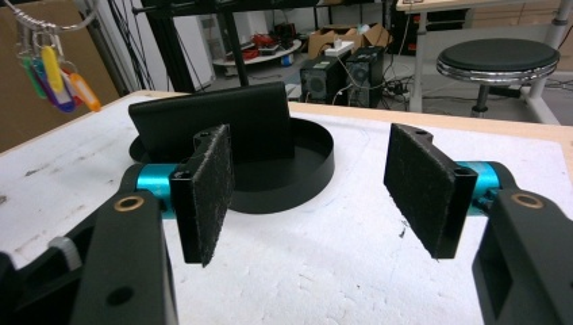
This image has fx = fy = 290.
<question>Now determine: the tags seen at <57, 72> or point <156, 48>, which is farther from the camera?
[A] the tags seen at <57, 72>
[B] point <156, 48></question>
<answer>B</answer>
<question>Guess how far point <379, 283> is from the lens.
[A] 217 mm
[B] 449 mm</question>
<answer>A</answer>
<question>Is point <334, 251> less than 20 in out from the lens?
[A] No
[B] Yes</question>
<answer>B</answer>
